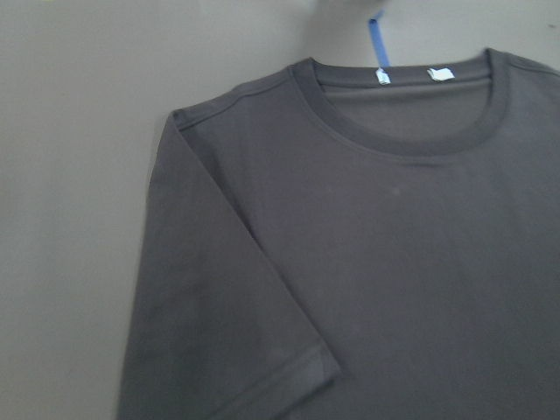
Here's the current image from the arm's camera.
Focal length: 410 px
Operator: Would the surface at (x=537, y=187) be farther from the viewpoint than the surface at (x=463, y=342)?
Options: No | Yes
Robot: Yes
Operator: From the camera's point of view, is the surface at (x=379, y=43) or the surface at (x=43, y=206) farther away?
Options: the surface at (x=43, y=206) | the surface at (x=379, y=43)
Robot: the surface at (x=379, y=43)
Operator: Measure the straight-line distance from the surface at (x=537, y=187) to the surface at (x=463, y=342).
Options: 2.9 inches | 1.4 inches | 5.7 inches
Robot: 5.7 inches
Operator: How far from the camera would you say the surface at (x=435, y=349) is?
Options: 15.5 inches | 10.5 inches
Robot: 10.5 inches
Operator: Which is further off, the surface at (x=8, y=127) or the surface at (x=115, y=339)?
Options: the surface at (x=115, y=339) | the surface at (x=8, y=127)
Robot: the surface at (x=8, y=127)
Operator: So how far is the surface at (x=43, y=206) from the surface at (x=115, y=339)?
Options: 2.1 inches | 3.0 inches | 4.5 inches | 6.6 inches
Robot: 4.5 inches
Operator: What's the as-the-crow-flies distance from the surface at (x=379, y=43) to the surface at (x=8, y=127)?
Options: 53.1 inches | 26.1 inches | 12.8 inches
Robot: 12.8 inches
